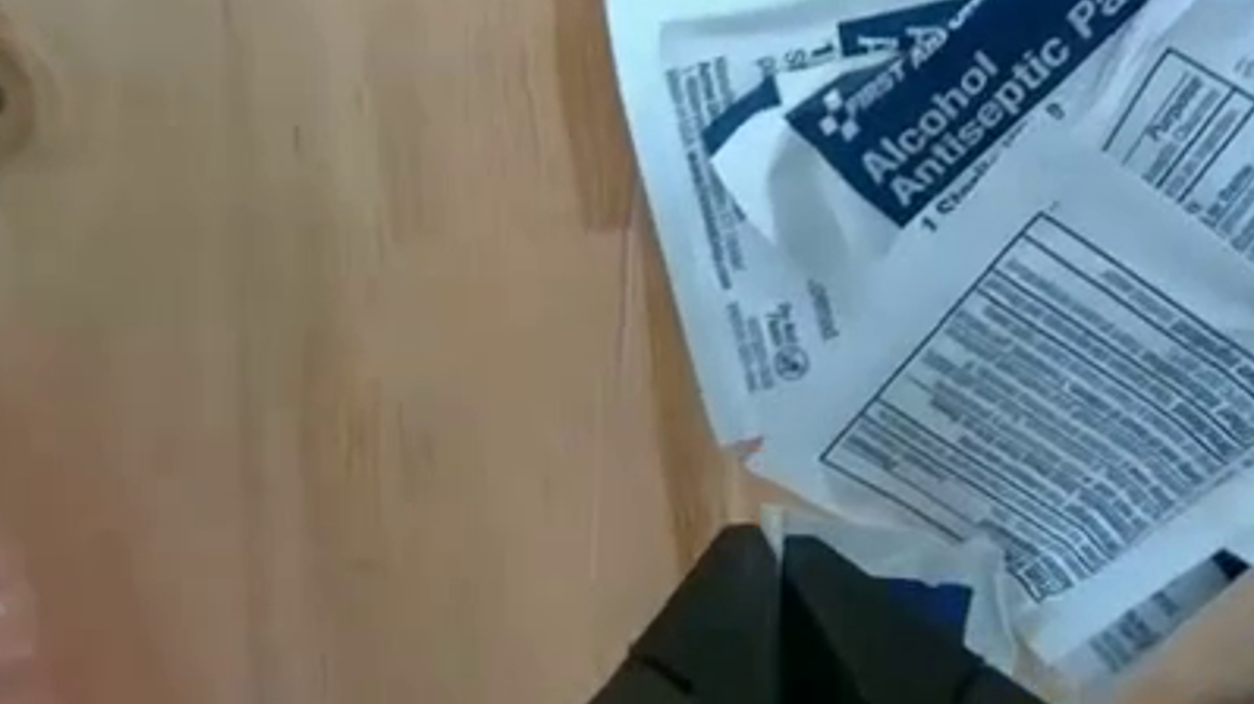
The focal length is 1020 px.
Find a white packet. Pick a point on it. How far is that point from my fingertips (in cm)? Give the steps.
Where the fingertips would meet: pixel (788, 577), depth ≈ 11.0 cm
White packet: pixel (1085, 400), depth ≈ 11.0 cm
Ahead = object depth - fingertip depth = 11.0 - 11.0 = 0.0 cm
Right of the fingertips ≈ 3.2 cm
Down from the fingertips ≈ -1.9 cm
Straight-line distance = √(ahead² + right² + down²) = √(0.0² + 3.2² + (-1.9)²) = 3.7 cm
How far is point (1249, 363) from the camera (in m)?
0.11
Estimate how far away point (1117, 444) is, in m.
0.11
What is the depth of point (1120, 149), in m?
0.10
